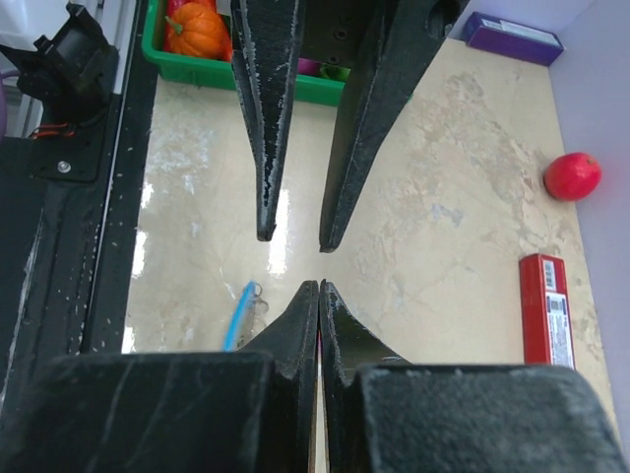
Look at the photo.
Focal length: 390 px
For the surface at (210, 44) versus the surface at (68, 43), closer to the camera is the surface at (68, 43).
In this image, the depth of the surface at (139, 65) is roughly 53.3 cm.
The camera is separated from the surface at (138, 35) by 54.5 cm.
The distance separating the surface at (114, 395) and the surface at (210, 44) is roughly 54.7 cm.
